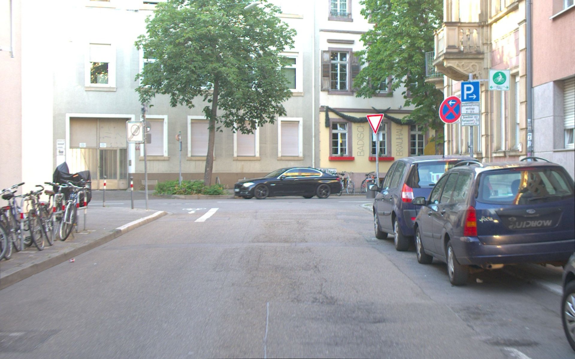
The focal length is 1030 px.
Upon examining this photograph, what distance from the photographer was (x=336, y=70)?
184 feet

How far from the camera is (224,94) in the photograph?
157ft

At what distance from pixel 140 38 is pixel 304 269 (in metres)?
39.1

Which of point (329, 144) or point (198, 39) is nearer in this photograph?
point (198, 39)

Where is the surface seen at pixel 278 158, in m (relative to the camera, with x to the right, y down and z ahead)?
(-0.35, -0.94, 54.88)

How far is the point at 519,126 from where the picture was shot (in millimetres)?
25626

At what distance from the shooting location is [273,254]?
16815 mm

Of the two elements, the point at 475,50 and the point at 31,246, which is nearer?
the point at 31,246

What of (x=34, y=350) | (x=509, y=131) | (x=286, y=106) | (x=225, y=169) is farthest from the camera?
(x=225, y=169)

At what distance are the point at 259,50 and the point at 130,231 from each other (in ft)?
84.0

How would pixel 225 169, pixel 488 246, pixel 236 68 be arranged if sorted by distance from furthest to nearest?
pixel 225 169 > pixel 236 68 > pixel 488 246

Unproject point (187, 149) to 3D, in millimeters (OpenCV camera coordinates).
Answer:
(-5072, -1339, 52969)

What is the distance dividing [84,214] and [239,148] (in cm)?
3291

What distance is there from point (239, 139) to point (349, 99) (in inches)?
268

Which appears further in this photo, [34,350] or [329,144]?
[329,144]

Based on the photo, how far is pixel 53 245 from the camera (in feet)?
56.1

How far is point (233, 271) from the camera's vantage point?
14.5m

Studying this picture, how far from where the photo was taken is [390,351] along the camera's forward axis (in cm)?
839

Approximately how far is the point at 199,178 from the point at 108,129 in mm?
5254

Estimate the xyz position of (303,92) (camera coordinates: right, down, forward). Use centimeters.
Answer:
(98, -446, 5533)

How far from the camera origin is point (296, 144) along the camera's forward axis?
55.5m

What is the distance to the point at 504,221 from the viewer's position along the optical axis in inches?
473

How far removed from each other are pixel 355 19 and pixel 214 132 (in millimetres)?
10290
